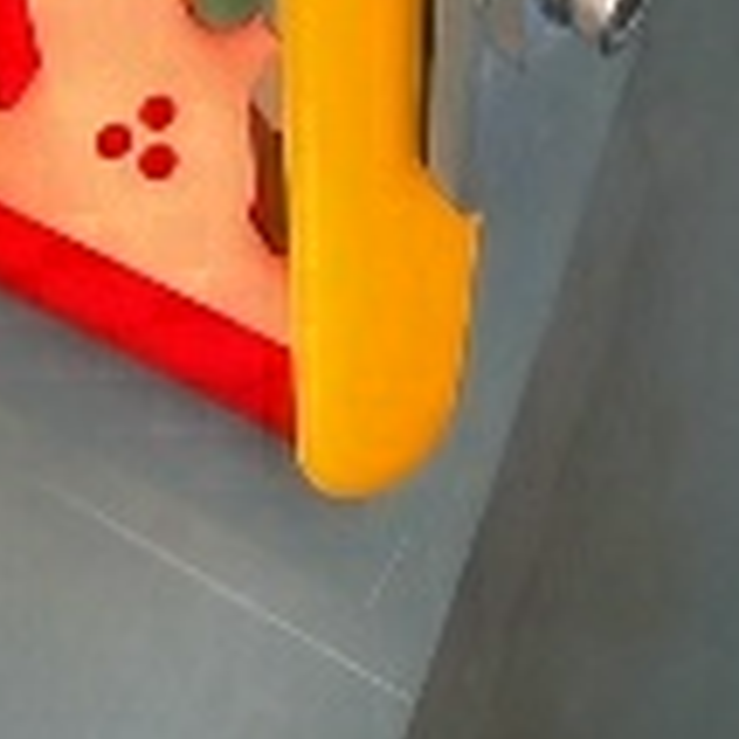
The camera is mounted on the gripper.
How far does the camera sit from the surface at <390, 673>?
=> 15.2 in.
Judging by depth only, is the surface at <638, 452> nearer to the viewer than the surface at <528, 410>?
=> Yes.
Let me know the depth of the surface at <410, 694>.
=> 15.1 in.
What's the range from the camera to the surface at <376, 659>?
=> 15.3 in.
